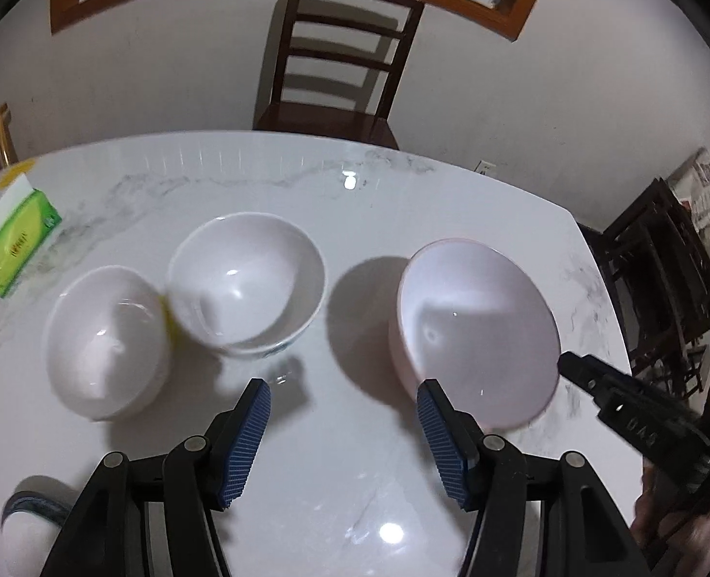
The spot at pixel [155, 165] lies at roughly 31 centimeters from the camera.
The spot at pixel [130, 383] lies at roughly 18 centimeters from the camera.
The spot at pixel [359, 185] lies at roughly 36 centimeters from the camera.
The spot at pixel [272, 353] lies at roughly 19 centimeters from the camera.
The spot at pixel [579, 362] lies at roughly 16 centimeters from the camera.
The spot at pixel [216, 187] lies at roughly 31 centimeters from the camera.
